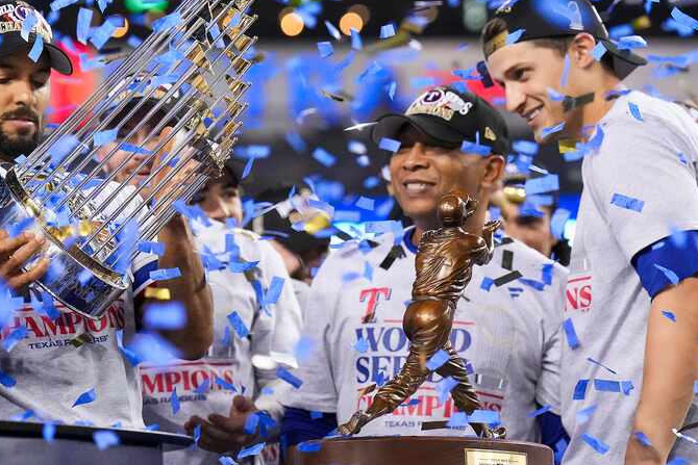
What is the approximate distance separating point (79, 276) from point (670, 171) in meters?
1.07

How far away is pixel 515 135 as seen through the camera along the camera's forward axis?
15071mm

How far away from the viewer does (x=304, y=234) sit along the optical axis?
328 inches

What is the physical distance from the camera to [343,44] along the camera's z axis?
568 inches

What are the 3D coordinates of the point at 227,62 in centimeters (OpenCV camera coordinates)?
(-21, -30, 414)

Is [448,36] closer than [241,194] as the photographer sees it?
No

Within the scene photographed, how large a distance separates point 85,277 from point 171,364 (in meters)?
2.20

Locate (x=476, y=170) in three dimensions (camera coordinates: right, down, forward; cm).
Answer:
(31, -15, 568)

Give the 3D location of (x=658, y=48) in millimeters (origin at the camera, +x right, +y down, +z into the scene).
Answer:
(2000, -1190, 15321)

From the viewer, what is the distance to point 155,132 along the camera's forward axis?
13.7ft

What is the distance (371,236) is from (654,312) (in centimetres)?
171

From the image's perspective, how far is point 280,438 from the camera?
5.71 meters

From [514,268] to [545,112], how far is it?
784 mm

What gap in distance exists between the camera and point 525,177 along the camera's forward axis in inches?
324

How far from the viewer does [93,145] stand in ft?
13.7

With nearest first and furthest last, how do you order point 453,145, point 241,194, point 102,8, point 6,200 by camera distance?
1. point 6,200
2. point 102,8
3. point 453,145
4. point 241,194

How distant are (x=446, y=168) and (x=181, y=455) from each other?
41.5 inches

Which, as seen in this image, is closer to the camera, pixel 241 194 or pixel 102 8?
pixel 102 8

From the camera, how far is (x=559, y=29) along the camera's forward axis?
15.7 ft

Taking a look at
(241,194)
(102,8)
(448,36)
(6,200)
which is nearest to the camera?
(6,200)

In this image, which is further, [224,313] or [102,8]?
[224,313]

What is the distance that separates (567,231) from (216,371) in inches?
110

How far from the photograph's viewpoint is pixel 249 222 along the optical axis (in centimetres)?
843
